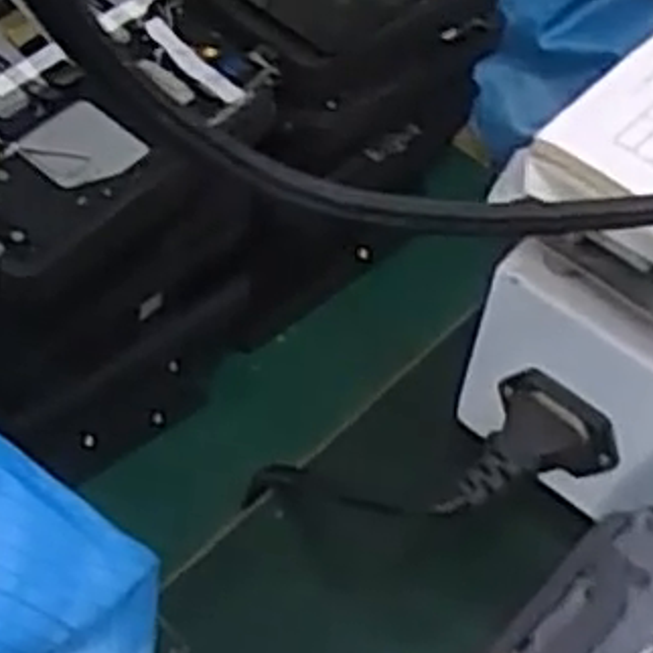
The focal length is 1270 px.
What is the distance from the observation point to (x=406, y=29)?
0.636m

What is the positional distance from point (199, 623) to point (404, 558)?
7.2cm

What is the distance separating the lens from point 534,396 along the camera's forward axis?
418mm

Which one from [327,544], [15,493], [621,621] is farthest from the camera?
[327,544]

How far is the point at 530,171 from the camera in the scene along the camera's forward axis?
0.362 m

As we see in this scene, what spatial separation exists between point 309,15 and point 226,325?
17.4cm

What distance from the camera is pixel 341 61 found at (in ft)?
2.006

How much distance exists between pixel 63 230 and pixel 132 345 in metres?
0.152

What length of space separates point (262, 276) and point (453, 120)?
15.5 centimetres

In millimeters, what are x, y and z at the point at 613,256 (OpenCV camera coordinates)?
(81, -20, 370)

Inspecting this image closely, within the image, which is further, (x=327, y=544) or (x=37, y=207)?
(x=37, y=207)

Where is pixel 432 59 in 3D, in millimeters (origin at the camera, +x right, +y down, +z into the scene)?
(57, -143, 679)

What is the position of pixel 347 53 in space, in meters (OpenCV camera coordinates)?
(0.011, -0.132, 0.612)

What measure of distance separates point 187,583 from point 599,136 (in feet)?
0.668

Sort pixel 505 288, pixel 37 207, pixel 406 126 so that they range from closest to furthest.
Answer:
pixel 505 288 < pixel 37 207 < pixel 406 126

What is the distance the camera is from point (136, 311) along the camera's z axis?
614 millimetres

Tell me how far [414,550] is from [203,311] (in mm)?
249

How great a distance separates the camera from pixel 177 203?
55.8cm

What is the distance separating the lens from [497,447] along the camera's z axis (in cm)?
40.7

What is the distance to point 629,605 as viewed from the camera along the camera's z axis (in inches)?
11.68

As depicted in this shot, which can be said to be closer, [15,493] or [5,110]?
[15,493]

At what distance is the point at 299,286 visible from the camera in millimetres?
729

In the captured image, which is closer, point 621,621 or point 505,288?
point 621,621
